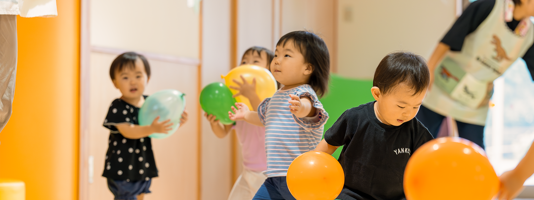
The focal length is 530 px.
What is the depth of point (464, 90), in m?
2.45
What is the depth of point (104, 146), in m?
2.05
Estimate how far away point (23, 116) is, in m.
1.85
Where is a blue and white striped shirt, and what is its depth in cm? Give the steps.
Position in the image: (289, 129)
Opposite edges: (276, 176), (301, 85)
Size in the image = sqrt((301 - 276)^2 + (176 - 85)^2) = 94 px
Actual size ≈ 30.5 cm
Distance from the camera = focal length * actual size / size in the image = 530 * 30.5 / 94 = 172.0 cm
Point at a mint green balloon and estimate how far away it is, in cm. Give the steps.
Position in the image: (163, 110)
Opposite edges: (141, 125), (182, 93)
Size in the image = sqrt((182 - 141)^2 + (125 - 93)^2) = 52 px
Actual size ≈ 19.7 cm
Distance from the camera = focal length * actual size / size in the image = 530 * 19.7 / 52 = 200.8 cm
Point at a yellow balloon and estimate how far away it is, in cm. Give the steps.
Position in the image: (249, 75)
Opposite edges: (220, 75), (277, 87)
Size in the image = sqrt((277 - 220)^2 + (87 - 75)^2) = 58 px
Actual size ≈ 21.4 cm
Distance from the camera = focal length * actual size / size in the image = 530 * 21.4 / 58 = 195.6 cm
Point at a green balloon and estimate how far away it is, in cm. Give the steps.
Position in the image: (217, 101)
Opposite edges: (209, 84), (228, 124)
Size in the image = sqrt((228 - 209)^2 + (124 - 84)^2) = 44 px
Actual size ≈ 16.4 cm
Distance from the camera = focal length * actual size / size in the image = 530 * 16.4 / 44 = 197.5 cm
